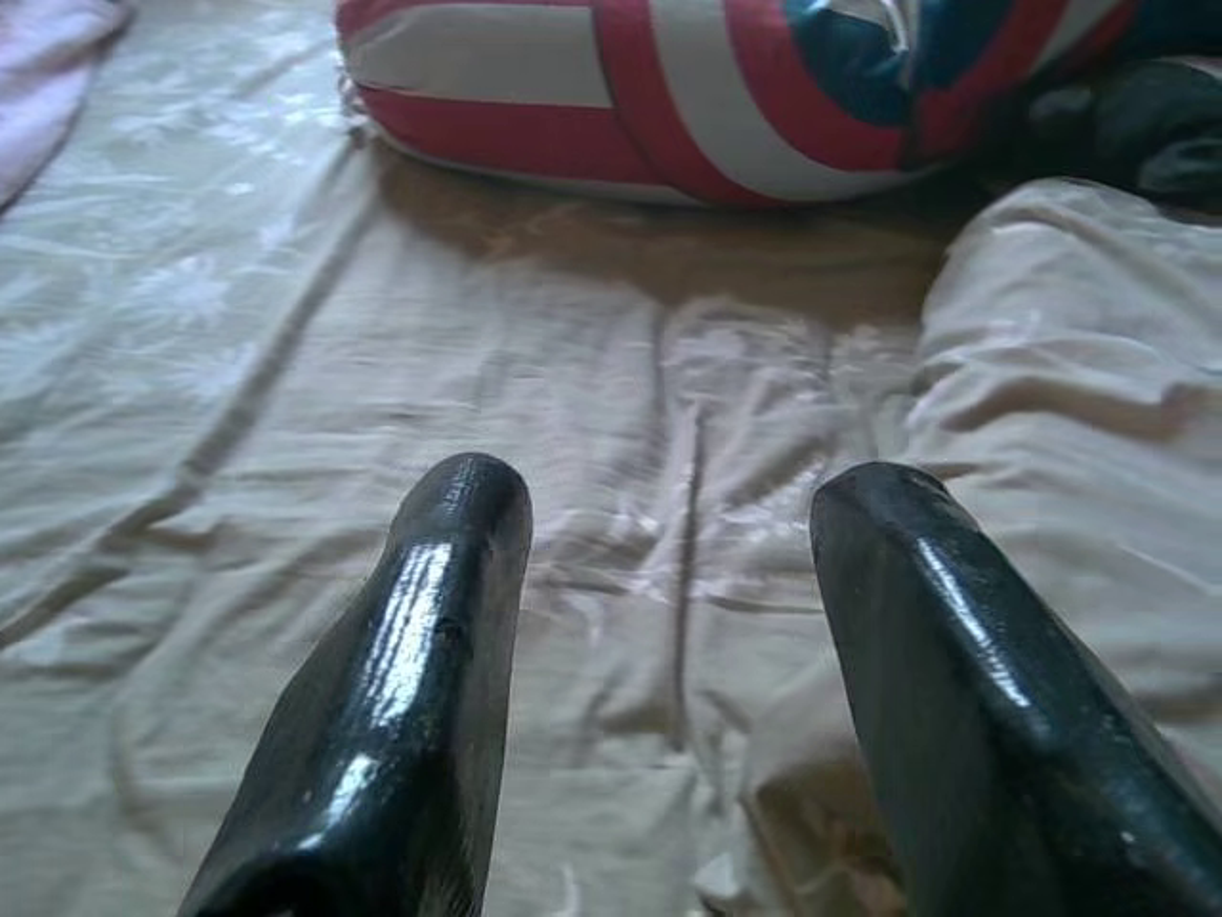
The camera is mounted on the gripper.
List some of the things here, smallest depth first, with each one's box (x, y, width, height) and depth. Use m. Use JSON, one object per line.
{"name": "beige blanket", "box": [0, 0, 1222, 917], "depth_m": 0.547}
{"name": "red white blue pillow", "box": [338, 0, 884, 206], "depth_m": 0.603}
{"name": "pink cloth", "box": [0, 0, 132, 208], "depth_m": 0.731}

